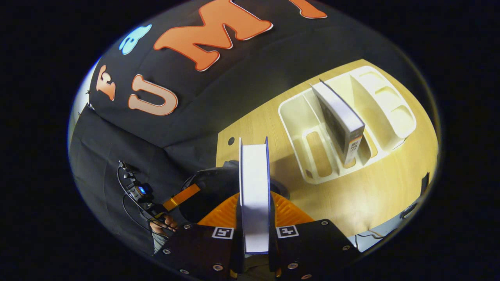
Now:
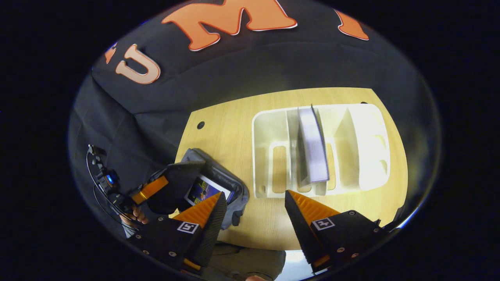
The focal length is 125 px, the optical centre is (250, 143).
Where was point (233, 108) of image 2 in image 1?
[256, 116]
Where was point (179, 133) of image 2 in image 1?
[212, 156]
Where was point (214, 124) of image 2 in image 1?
[243, 136]
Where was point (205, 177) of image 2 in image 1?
hidden
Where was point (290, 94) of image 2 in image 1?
[300, 88]
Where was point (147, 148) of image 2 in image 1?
[185, 174]
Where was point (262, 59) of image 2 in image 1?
[262, 64]
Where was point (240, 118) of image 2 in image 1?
[266, 122]
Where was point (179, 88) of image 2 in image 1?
[201, 110]
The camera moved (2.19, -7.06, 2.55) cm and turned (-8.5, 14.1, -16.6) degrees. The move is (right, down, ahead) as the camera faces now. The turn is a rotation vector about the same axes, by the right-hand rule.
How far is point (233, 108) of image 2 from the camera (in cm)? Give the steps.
Same point in image 1: (256, 116)
Lens distortion: too large to triangulate
Estimated depth ≈ 62.8 cm
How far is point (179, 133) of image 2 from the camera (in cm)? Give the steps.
Same point in image 1: (212, 156)
Lens distortion: too large to triangulate
Estimated depth ≈ 80.7 cm
